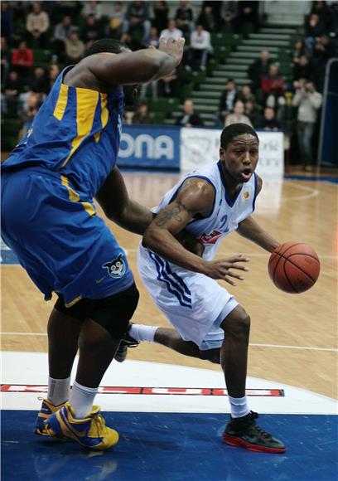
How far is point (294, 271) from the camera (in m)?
5.11
